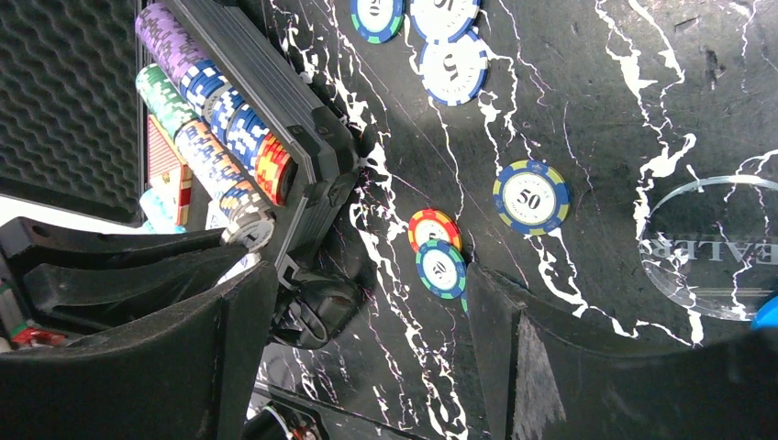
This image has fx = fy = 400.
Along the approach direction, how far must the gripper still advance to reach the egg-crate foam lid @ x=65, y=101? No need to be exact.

Approx. 265 millimetres

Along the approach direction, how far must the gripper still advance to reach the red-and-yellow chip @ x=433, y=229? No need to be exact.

Approx. 76 millimetres

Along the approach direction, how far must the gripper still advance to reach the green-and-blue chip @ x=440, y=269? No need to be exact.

Approx. 57 millimetres

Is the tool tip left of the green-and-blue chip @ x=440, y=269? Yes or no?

Yes

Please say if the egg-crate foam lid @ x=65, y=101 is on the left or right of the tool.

Left

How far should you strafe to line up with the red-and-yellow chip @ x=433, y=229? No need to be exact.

Right: 36 millimetres

